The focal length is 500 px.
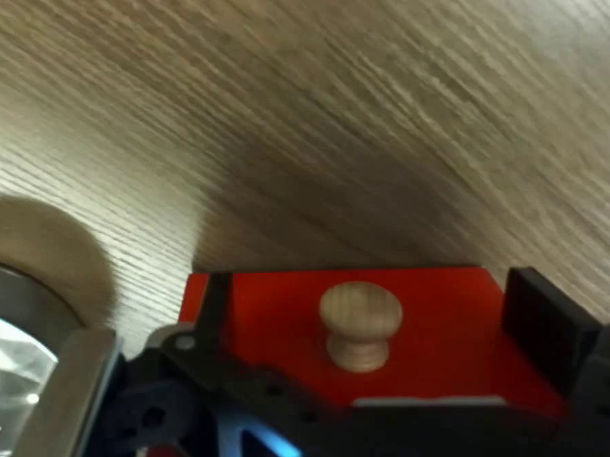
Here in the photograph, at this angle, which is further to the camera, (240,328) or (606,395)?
(240,328)

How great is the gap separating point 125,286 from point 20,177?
58mm

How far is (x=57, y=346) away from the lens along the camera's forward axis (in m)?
0.183

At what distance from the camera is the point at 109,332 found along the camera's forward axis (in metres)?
0.113

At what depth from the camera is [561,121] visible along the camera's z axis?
173 millimetres

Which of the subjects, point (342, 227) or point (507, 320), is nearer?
point (507, 320)

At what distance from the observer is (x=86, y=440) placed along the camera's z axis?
8.3cm

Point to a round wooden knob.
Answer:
[360, 313]

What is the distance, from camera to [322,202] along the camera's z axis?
0.186 metres

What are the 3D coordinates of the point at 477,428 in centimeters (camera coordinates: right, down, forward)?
(3.1, 3.6, 9.0)

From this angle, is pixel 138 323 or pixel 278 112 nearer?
pixel 278 112

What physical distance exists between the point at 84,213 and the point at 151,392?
0.331 ft

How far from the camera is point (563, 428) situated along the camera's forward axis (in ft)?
0.259

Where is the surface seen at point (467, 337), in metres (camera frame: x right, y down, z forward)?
(0.051, 0.035, 0.160)

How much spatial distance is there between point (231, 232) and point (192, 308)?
0.038m

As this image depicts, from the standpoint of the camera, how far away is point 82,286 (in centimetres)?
20.3

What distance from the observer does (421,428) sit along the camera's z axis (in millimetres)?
89

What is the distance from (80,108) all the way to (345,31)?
8.9cm
